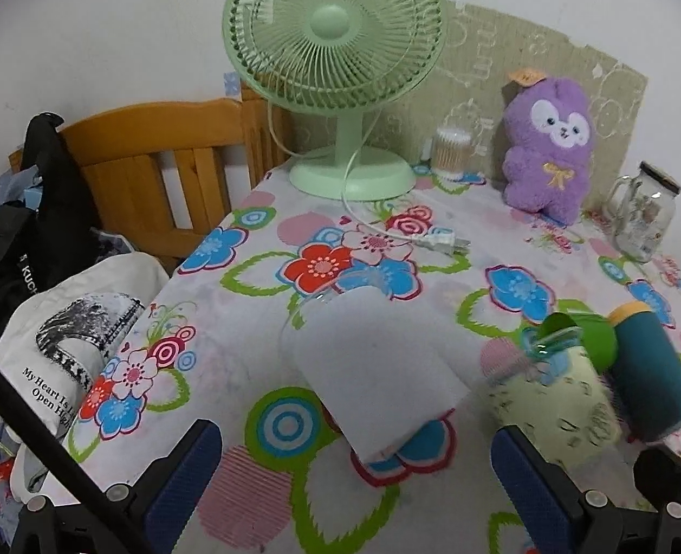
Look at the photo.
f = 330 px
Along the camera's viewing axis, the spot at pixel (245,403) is 7.7 in out.
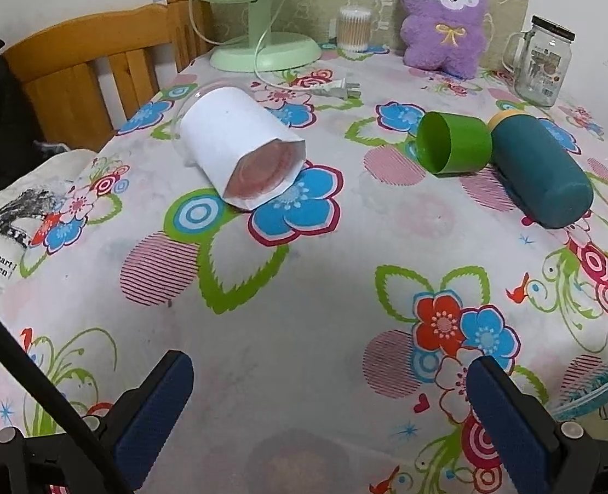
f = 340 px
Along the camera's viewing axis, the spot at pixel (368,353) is 6.6 in out.
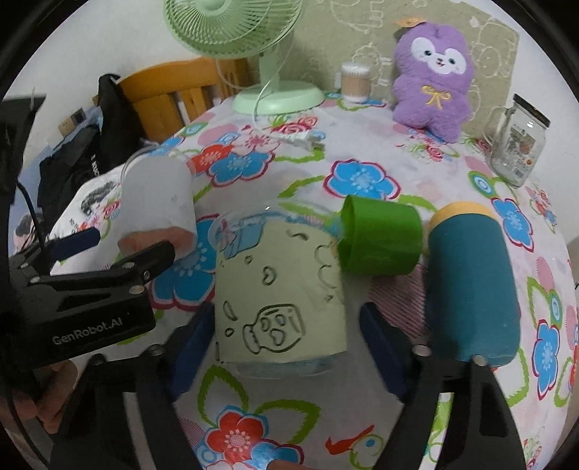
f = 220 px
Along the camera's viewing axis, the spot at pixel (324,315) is 3.3 in out.
